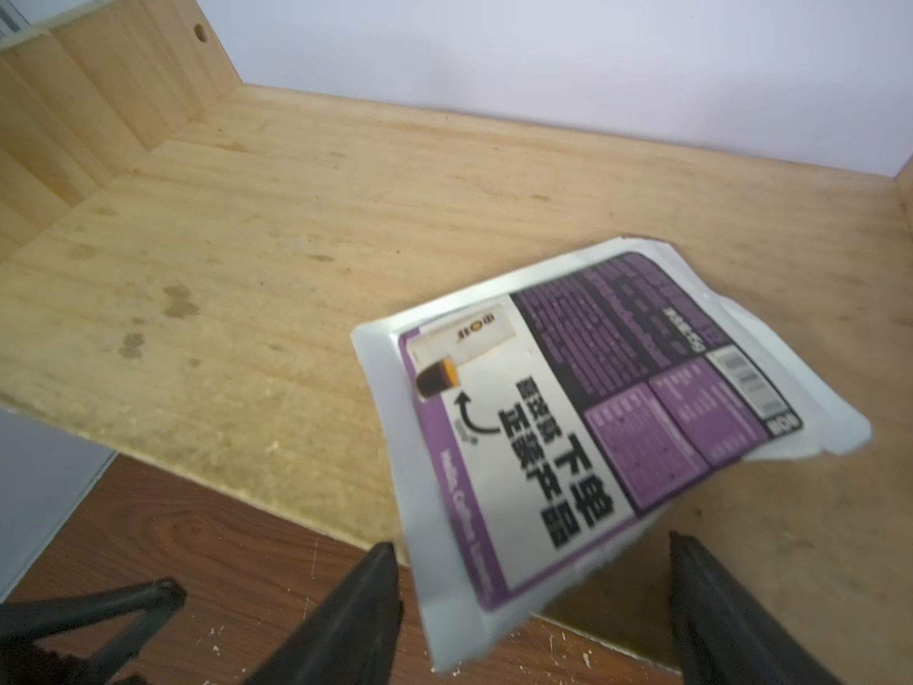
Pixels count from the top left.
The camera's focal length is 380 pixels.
How far is the purple-block pouch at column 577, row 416 from the fingertips, broken down into sideways, up-down and forward-back?
1: 1.7 cm to the right, then 2.6 cm up, then 2.1 cm forward
2: 1.7 cm to the right, then 2.6 cm down, then 2.1 cm forward
1: 1.7 cm to the right, then 2.6 cm up, then 2.1 cm forward
